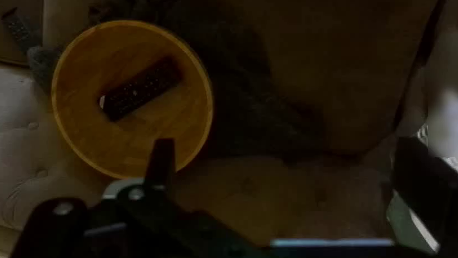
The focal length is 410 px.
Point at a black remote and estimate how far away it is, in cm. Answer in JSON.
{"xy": [159, 77], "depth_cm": 76.4}
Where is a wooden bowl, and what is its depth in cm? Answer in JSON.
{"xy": [117, 48], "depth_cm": 75.6}
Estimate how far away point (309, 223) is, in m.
0.776
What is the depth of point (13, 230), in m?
0.759
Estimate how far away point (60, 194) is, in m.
0.741
